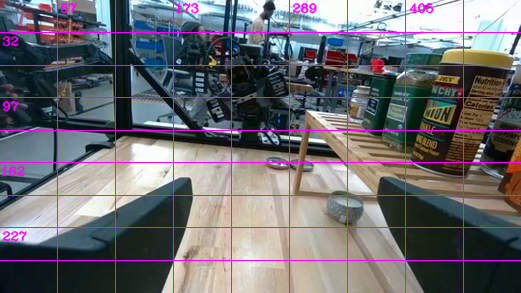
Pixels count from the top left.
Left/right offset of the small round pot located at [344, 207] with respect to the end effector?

0.131 meters right.

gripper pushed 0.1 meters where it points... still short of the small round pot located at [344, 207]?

Yes.

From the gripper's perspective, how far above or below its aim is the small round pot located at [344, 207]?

0.196 meters down.

